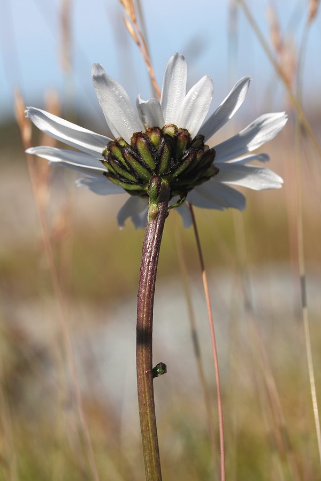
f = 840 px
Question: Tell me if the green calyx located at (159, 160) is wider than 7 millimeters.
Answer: Yes.

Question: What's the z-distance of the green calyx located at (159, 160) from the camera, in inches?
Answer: 5.2 inches.

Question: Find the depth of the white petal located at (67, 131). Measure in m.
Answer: 0.135 meters.

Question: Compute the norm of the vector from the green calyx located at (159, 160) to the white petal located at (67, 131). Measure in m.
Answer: 0.016 meters.

